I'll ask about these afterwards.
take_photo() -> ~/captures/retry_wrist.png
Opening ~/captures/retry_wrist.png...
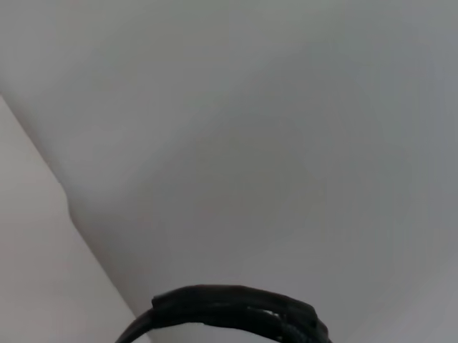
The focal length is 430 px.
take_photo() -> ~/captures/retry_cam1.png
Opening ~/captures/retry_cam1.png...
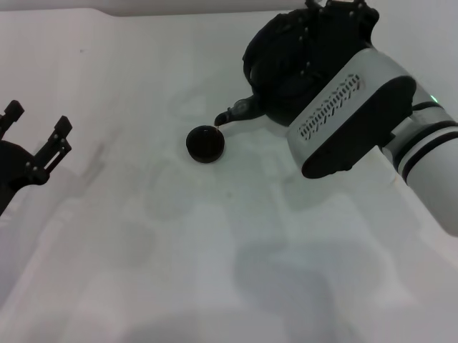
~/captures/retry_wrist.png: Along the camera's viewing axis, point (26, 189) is 45.4 cm out.
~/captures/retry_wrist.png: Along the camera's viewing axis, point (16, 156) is 48.3 cm out.
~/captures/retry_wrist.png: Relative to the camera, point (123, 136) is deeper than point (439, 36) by 8.5 cm.
